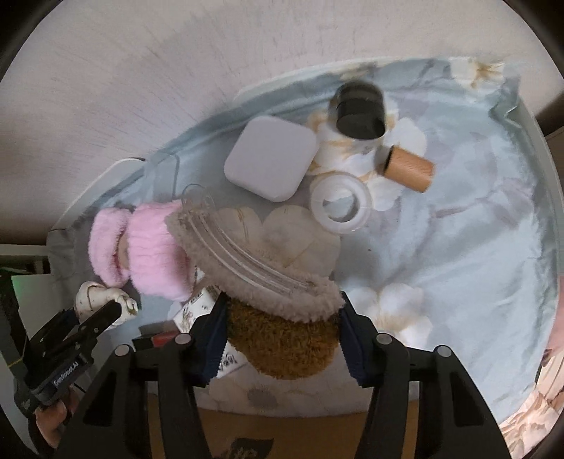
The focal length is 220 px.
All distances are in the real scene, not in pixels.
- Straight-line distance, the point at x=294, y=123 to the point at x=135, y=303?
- About 22 cm apart.
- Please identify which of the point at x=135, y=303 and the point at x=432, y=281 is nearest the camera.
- The point at x=432, y=281, it seems.
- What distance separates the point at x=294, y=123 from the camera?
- Approximately 14 cm.
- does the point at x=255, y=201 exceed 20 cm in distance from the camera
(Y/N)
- N
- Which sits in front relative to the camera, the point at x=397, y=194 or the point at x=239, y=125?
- The nearer one is the point at x=397, y=194.
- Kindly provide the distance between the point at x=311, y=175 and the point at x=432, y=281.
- Close to 11 cm.
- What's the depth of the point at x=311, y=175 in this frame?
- I'd estimate 14 cm.
